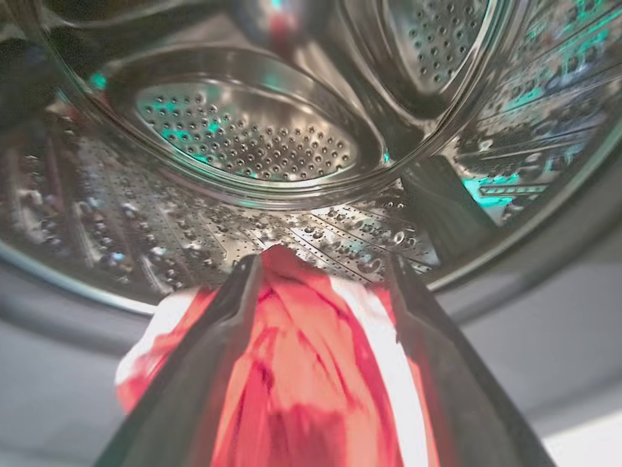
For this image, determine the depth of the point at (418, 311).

3.1 in

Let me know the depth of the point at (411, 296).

3.3 in

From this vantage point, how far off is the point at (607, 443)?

6.0 in

